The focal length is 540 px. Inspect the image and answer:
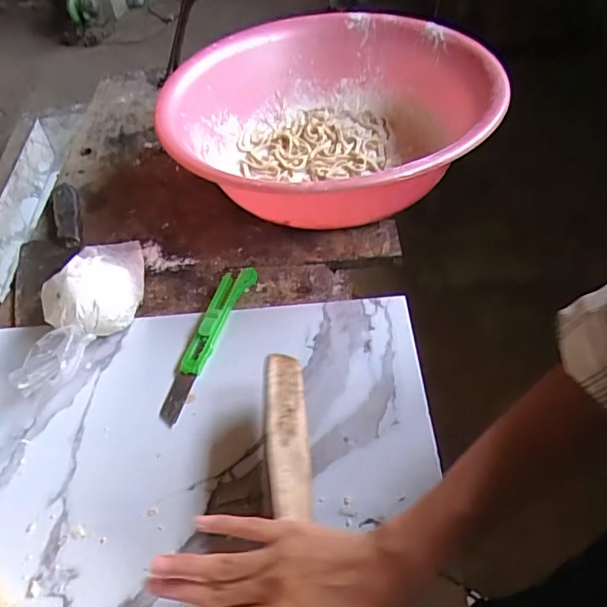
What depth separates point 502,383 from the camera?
1689 millimetres

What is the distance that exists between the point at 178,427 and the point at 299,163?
0.41 meters

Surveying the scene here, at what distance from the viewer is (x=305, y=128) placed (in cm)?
78.7

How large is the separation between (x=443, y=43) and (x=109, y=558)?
0.72 meters

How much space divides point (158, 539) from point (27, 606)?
0.334 feet

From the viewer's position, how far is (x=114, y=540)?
427 mm

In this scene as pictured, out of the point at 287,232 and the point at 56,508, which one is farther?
the point at 287,232

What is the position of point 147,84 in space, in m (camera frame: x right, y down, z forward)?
(-0.276, -0.388, 0.953)

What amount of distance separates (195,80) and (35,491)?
55.2 centimetres

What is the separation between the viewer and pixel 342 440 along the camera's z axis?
46.2 centimetres

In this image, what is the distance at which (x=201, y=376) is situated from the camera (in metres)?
0.51

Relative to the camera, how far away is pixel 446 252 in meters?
1.81

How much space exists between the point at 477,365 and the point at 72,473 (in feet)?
4.65

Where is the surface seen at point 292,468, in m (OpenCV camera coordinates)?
(-0.008, 0.125, 0.408)

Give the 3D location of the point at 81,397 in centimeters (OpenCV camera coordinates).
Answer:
(-21.1, 9.0, 51.2)

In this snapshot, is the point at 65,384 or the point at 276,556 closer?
the point at 276,556

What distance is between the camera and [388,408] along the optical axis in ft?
1.58

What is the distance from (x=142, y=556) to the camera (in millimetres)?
419

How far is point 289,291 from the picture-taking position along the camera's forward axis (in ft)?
1.97

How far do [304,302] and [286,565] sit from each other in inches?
11.43

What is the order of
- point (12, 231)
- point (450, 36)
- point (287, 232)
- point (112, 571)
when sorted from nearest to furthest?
point (112, 571) → point (287, 232) → point (450, 36) → point (12, 231)

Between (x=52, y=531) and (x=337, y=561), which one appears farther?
(x=52, y=531)

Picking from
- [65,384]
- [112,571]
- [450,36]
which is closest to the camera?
[112,571]
